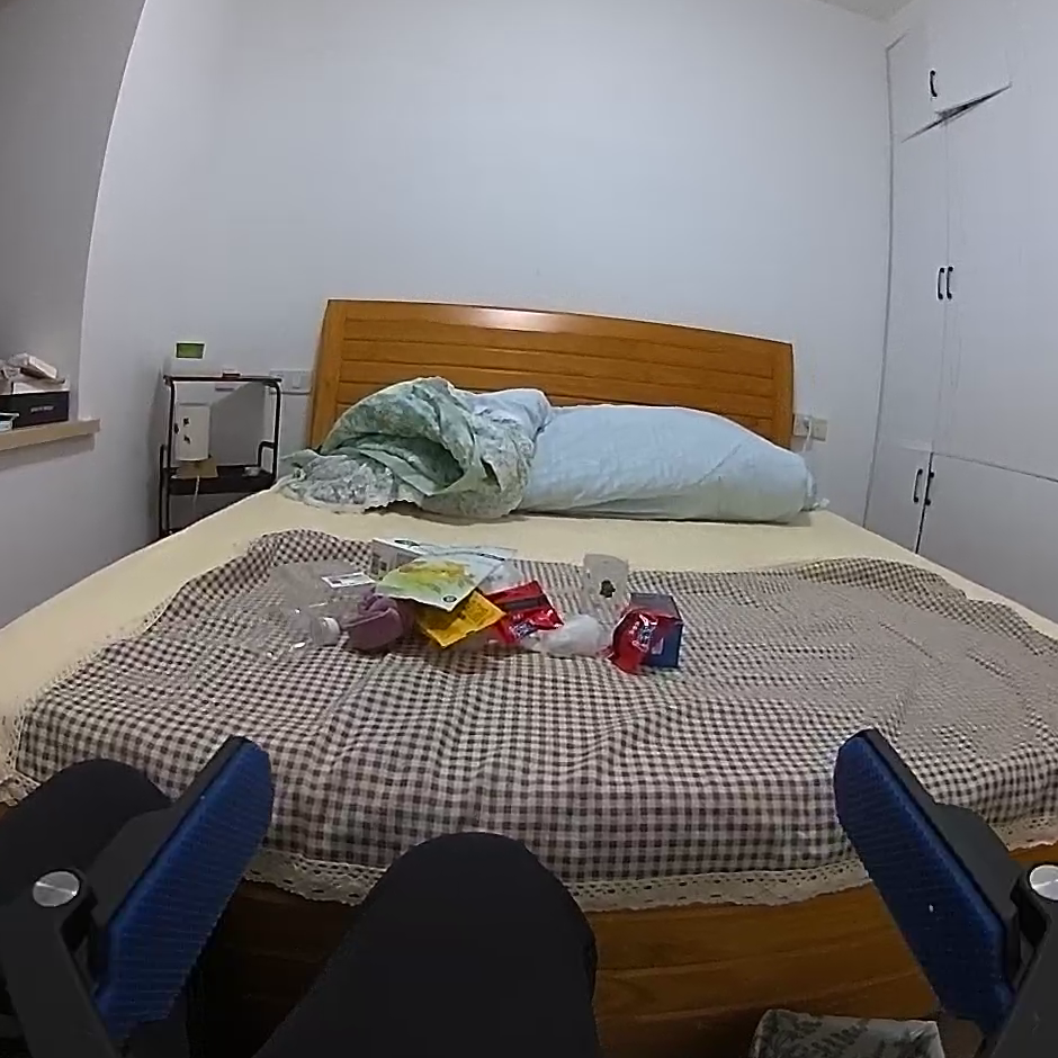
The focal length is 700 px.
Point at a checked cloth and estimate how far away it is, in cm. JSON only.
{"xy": [559, 743], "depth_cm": 59.1}
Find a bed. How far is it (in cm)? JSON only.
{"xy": [672, 991], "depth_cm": 56.4}
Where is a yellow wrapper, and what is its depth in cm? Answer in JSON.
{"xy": [453, 627], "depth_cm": 73.8}
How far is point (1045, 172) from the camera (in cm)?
144.8
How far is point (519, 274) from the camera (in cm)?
236.4
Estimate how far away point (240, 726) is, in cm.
54.8
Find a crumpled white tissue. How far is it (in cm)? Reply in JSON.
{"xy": [576, 636], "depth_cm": 80.3}
